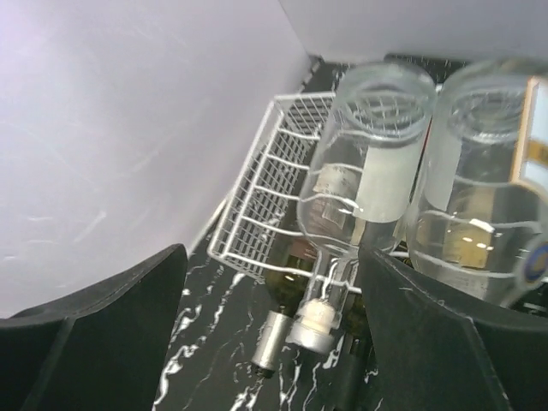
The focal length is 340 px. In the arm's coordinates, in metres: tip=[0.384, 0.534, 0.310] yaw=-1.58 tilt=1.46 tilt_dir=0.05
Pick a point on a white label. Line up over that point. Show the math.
White label: at (389, 173)
Going straight down, the gripper lands at: (398, 353)
Gap right in the image: about 0.044 m (measured in the arm's xy plane; from this camera angle, the point appears left of the landing spot)
Gap up in the image: about 0.135 m
Image right, in the arm's axes = (cos(yaw), sin(yaw)) = (cos(-1.58), sin(-1.58)) = (-0.009, -1.000)
Image up, in the arm's axes = (-sin(yaw), cos(yaw)) = (1.000, -0.009)
Move = gap right * image right + gap up * image up = 0.044 * (-0.009, -1.000) + 0.135 * (1.000, -0.009) = (0.135, -0.045) m
Target = tip + move = (0.384, 0.534) + (0.135, -0.045) = (0.519, 0.489) m
Distance to move = sqrt(0.135^2 + (-0.045)^2) = 0.142 m
Already lined up (within 0.02 m)? 0.142 >= 0.02, so no
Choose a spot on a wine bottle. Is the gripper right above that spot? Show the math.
Wine bottle: at (289, 252)
Going straight down, the gripper lands at: (398, 353)
Gap right in the image: about -0.082 m
Gap up in the image: about 0.100 m
Image right, in the arm's axes = (cos(yaw), sin(yaw)) = (cos(-1.58), sin(-1.58)) = (-0.009, -1.000)
Image up, in the arm's axes = (-sin(yaw), cos(yaw)) = (1.000, -0.009)
Move = gap right * image right + gap up * image up = -0.082 * (-0.009, -1.000) + 0.100 * (1.000, -0.009) = (0.101, 0.081) m
Target = tip + move = (0.384, 0.534) + (0.101, 0.081) = (0.485, 0.615) m
Distance to move = sqrt(0.101^2 + 0.081^2) = 0.129 m
Lined up (within 0.02 m)? 0.129 >= 0.02, so no
